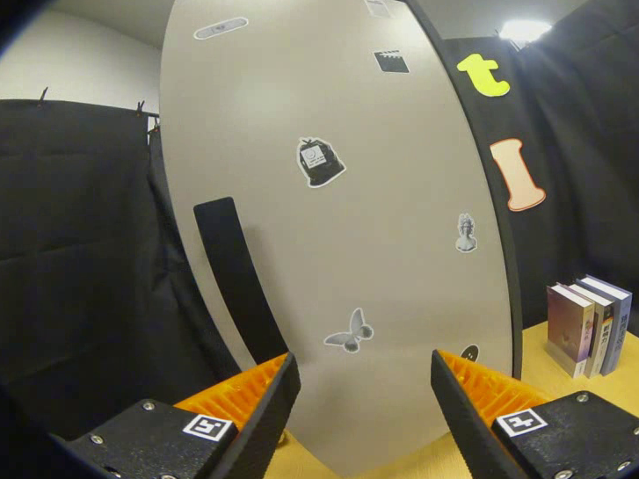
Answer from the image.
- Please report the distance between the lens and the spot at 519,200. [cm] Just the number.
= 76.5
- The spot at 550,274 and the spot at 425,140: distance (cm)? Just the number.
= 86.5
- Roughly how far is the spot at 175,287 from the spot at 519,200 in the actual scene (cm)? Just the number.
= 120.6
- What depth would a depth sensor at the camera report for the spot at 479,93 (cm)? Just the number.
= 78.5
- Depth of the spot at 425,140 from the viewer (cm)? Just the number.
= 26.5
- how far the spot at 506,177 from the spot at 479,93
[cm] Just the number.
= 37.4
